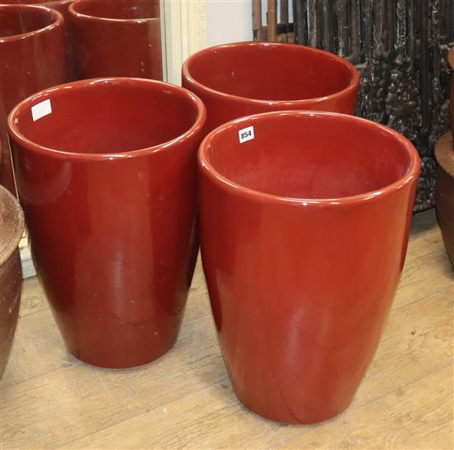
is the red glazed planter at [303, 253] over 0.7 metres wide

No.

Find the distance between the red glazed planter at [303, 253] and the camera. Report lengths in meters.

1.88 metres.

The red planter rim at [309, 201] — depth? Report lengths in meters.

1.84 metres.

If I drew a straight line from the red planter rim at [309, 201] to the red glazed planter at [303, 253], how long would it be? Report lengths in meters.

0.09 metres.

